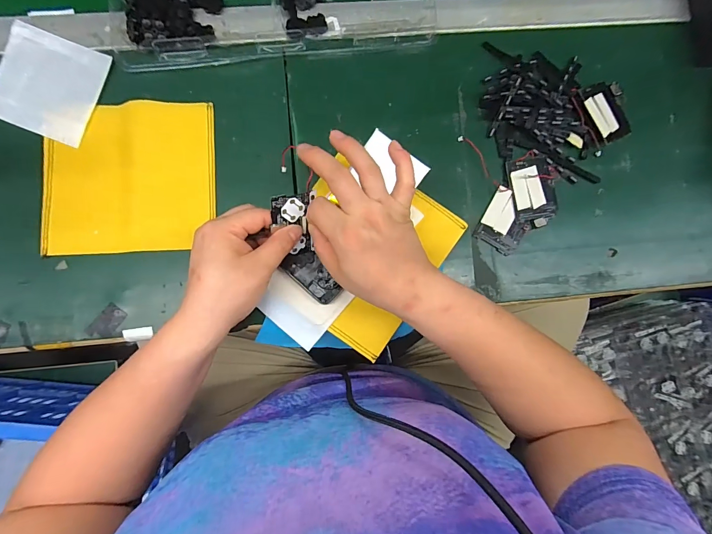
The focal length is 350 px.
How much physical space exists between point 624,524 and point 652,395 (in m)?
0.54

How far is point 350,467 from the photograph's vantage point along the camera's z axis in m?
0.24

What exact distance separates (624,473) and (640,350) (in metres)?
0.48

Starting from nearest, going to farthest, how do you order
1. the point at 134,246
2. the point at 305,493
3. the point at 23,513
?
the point at 305,493 < the point at 23,513 < the point at 134,246

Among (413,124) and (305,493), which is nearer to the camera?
(305,493)

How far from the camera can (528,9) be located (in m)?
0.40

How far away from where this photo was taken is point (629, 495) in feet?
0.73

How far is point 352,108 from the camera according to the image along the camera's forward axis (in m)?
0.37

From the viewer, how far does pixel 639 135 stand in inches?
15.06

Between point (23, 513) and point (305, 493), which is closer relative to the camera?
point (305, 493)

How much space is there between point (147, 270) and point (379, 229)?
0.24 m

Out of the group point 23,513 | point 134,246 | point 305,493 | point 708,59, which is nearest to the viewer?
point 305,493

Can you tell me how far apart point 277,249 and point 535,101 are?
302 mm

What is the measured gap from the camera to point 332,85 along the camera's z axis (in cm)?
37.0

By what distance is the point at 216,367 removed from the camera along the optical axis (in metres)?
0.47

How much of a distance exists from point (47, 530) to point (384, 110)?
46.4 centimetres

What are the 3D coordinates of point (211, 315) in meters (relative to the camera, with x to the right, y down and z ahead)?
(-0.113, 0.038, 0.270)

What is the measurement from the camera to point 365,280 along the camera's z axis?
280mm

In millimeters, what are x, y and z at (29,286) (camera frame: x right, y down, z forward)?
(-317, 19, 337)

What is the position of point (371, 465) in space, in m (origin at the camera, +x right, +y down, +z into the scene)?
(0.011, 0.140, 0.242)

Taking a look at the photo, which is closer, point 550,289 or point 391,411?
point 391,411

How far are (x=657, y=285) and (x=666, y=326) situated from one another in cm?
34.9

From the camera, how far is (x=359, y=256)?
0.892 ft
